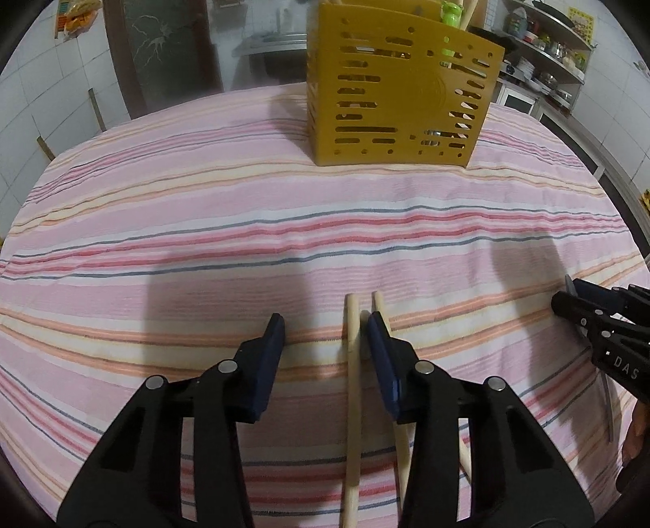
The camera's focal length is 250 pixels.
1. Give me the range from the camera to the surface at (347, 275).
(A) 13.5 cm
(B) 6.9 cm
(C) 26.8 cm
A
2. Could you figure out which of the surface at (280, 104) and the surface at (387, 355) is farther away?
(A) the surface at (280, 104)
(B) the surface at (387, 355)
A
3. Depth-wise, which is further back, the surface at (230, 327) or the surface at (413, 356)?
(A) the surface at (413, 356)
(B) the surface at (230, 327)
B
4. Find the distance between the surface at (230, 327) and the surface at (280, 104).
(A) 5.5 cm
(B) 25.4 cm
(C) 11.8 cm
B
